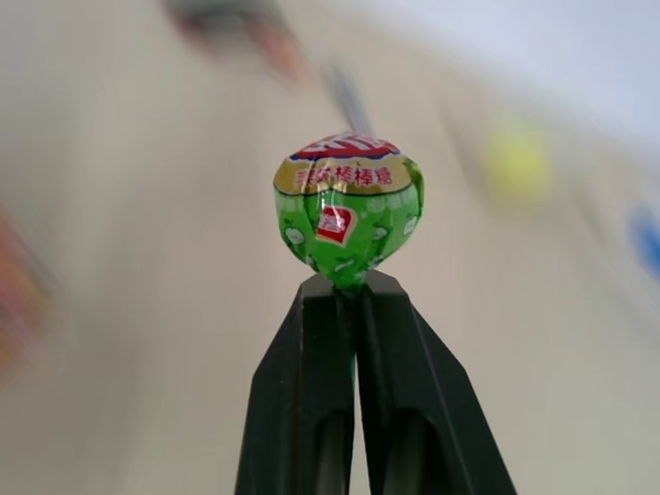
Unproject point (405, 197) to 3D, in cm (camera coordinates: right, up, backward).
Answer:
(1.6, 0.9, -7.8)

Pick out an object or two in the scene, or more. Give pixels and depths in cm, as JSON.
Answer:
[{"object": "lollipop", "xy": [349, 221], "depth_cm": 7.3}]

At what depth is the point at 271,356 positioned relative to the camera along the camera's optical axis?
0.070 m

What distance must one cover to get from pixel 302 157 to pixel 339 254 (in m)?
0.022

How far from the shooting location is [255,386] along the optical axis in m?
0.066

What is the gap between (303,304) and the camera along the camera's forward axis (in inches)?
2.99

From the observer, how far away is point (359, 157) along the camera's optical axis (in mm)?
79

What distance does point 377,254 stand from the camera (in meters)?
0.078

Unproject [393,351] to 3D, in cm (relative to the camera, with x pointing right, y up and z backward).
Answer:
(1.2, -1.7, -6.7)

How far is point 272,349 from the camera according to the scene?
7.1cm

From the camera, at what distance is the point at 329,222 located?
7.4cm

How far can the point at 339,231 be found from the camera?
0.074 meters
